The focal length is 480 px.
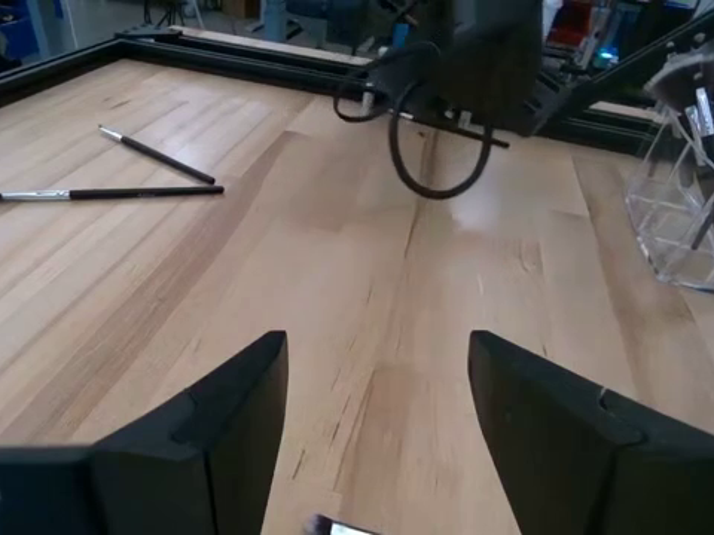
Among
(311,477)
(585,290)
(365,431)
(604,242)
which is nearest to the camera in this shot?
(311,477)

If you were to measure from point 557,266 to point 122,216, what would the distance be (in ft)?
0.96

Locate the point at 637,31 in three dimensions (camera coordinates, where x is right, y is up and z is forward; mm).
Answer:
(1696, 1432, 2981)

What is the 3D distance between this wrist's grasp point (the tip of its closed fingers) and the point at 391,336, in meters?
0.15

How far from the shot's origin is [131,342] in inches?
9.03

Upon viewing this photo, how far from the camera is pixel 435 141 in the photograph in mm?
476

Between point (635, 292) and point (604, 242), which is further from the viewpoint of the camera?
point (604, 242)

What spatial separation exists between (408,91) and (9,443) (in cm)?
30.9

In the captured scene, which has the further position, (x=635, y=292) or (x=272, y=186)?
(x=272, y=186)

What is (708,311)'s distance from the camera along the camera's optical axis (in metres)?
0.31

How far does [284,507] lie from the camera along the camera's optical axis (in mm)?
179

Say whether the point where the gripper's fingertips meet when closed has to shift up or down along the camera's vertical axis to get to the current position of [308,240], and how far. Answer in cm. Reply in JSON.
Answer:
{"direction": "up", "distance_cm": 3.8}

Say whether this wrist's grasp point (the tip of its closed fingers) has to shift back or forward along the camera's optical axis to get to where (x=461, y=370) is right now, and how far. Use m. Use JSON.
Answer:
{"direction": "forward", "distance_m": 0.136}

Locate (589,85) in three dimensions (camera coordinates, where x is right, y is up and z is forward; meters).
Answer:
(0.235, 0.185, 0.497)

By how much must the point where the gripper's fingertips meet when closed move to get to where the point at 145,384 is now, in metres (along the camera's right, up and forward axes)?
(-0.101, -0.033, 0.102)

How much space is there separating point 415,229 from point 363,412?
162mm

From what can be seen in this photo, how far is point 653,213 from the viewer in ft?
1.25

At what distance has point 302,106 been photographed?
20.05 inches

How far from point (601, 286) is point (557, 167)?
18.2cm

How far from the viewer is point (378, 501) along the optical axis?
186 mm

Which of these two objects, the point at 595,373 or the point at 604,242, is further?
the point at 604,242

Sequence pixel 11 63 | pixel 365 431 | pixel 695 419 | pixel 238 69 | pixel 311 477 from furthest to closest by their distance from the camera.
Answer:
pixel 11 63 > pixel 238 69 > pixel 695 419 > pixel 365 431 > pixel 311 477

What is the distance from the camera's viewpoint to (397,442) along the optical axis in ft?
0.68

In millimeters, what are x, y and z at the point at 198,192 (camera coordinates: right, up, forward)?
(-115, 54, 344)

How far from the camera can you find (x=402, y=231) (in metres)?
0.34

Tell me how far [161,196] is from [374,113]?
0.845 feet

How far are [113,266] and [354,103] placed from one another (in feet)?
1.13
